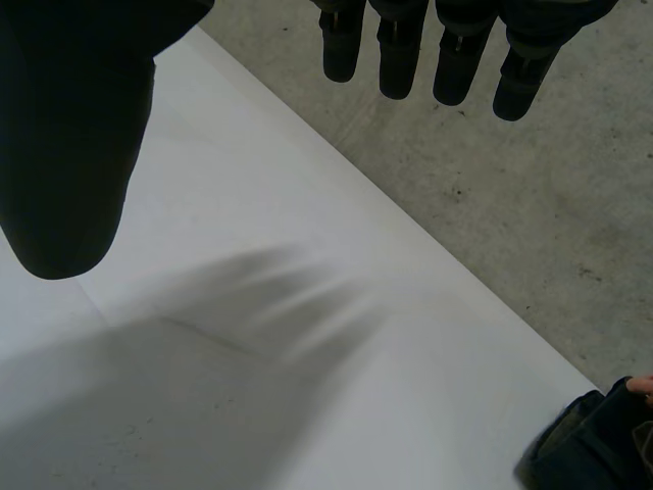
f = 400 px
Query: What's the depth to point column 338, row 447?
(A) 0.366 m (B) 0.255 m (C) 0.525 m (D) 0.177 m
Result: (D) 0.177 m
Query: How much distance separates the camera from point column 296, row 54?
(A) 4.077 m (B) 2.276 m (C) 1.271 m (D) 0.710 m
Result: (D) 0.710 m
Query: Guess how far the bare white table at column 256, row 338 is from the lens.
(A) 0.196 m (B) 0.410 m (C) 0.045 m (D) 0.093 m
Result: (A) 0.196 m
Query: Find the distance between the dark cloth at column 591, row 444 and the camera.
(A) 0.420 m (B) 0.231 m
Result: (B) 0.231 m
